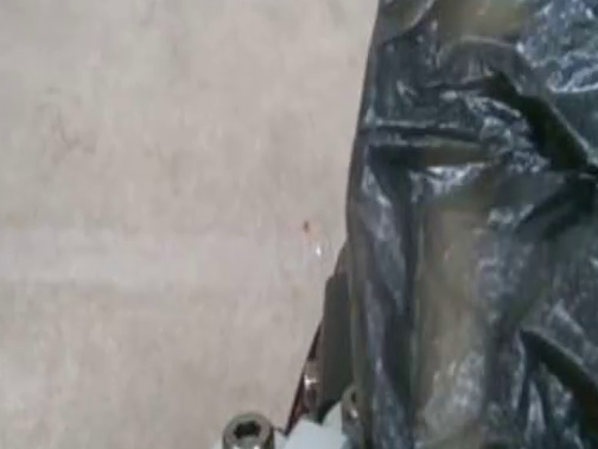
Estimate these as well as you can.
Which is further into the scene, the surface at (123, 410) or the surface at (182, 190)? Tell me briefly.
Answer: The surface at (182, 190), I'd say.
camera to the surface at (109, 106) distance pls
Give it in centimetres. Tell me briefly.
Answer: Roughly 63.2 cm.
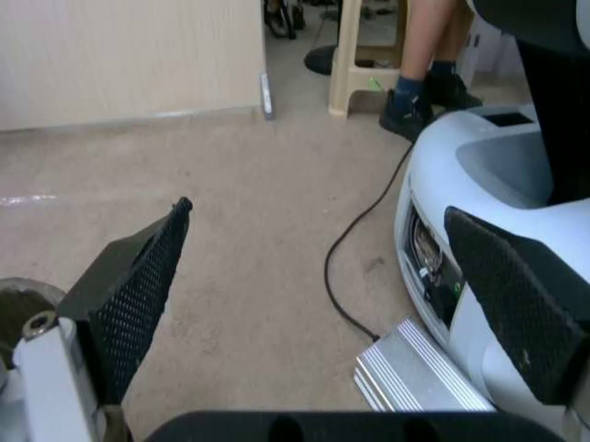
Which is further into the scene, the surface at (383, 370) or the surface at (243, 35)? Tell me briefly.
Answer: The surface at (243, 35), I'd say.
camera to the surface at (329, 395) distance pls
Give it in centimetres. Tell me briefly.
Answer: Roughly 48.9 cm.
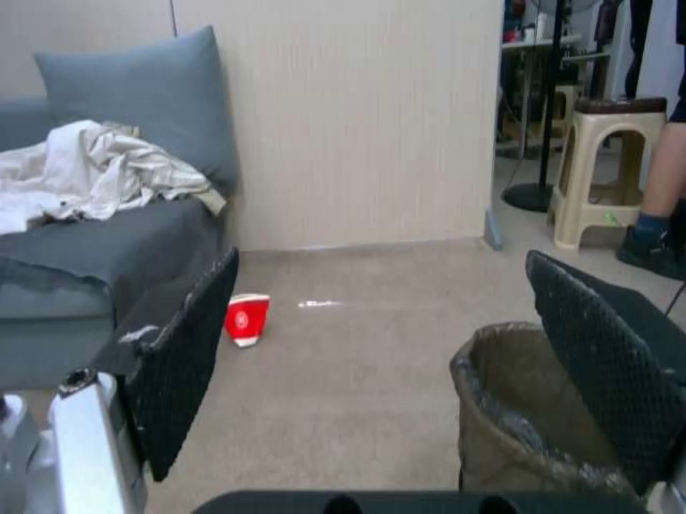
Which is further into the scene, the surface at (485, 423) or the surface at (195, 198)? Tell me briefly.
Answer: The surface at (195, 198), I'd say.
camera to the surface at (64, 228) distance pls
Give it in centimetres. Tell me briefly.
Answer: Roughly 95.9 cm.
